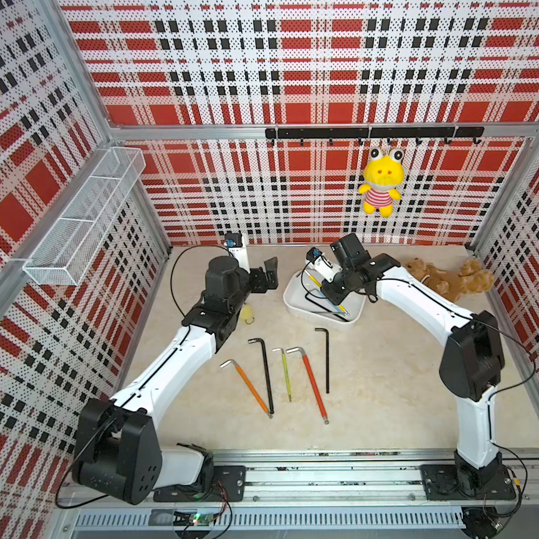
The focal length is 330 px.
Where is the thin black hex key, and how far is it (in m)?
(327, 384), 0.904 m
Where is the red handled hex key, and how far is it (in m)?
(312, 378), 0.910 m
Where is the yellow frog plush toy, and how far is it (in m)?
(384, 171), 0.931 m
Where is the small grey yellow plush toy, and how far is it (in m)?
(248, 314), 1.025 m
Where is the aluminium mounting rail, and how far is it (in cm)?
(285, 492), 74.2 cm
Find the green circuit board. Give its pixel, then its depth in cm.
(201, 518), 70.3 cm
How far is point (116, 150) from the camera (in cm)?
91.0
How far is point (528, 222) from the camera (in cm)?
100.3
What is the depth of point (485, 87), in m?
0.849
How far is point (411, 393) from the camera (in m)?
0.905
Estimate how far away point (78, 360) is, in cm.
81.1
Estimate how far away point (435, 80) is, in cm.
83.3
